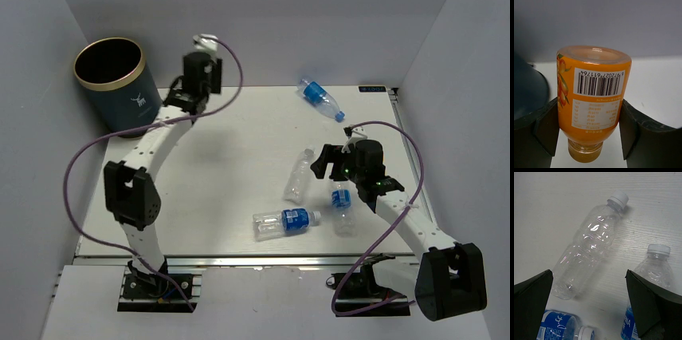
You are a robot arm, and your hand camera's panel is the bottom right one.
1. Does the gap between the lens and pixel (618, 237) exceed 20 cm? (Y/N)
Y
